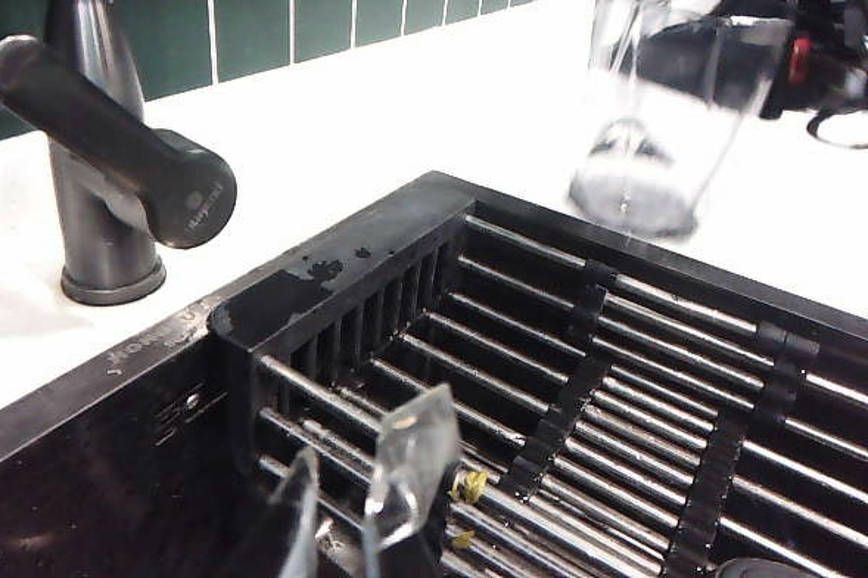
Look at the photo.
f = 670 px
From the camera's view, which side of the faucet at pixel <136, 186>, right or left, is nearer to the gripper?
right

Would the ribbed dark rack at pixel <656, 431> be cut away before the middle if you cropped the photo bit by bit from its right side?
yes

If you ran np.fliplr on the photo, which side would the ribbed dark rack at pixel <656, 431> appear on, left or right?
left

